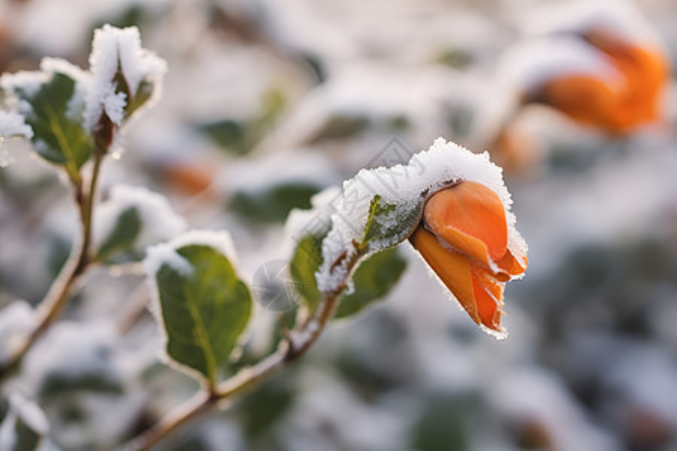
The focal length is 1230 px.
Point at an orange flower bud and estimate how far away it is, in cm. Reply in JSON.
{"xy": [470, 248], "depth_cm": 22.8}
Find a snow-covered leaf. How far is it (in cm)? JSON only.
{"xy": [56, 122], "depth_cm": 26.1}
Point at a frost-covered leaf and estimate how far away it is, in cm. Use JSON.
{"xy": [199, 299], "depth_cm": 26.5}
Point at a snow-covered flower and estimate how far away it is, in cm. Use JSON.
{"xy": [434, 226], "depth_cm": 23.2}
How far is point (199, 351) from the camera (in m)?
0.269
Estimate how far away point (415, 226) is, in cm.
23.7
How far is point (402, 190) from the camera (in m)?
0.234
